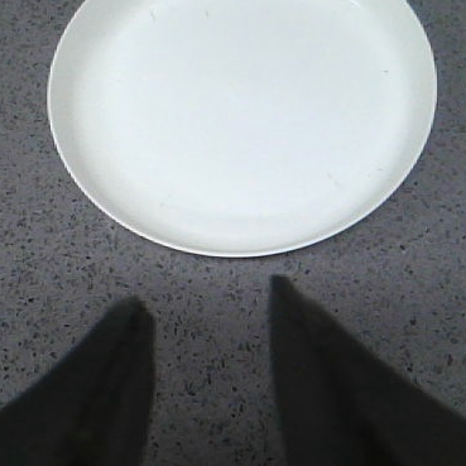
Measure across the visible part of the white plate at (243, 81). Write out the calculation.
Actual size: about 18.4 cm
Edge pixels: (48, 93), (435, 93)
Size in pixels = 435 - 48 = 387 px
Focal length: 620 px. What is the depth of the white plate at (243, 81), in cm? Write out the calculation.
Depth = focal length * actual size / size in pixels = 620 * 18.4 / 387 = 29.5 cm
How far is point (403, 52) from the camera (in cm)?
30.7
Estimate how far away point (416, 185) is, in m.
0.291
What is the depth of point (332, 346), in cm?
9.4
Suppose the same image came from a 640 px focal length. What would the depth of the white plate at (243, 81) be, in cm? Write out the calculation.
Depth = focal length * actual size / size in pixels = 640 * 18.4 / 387 = 30.4 cm
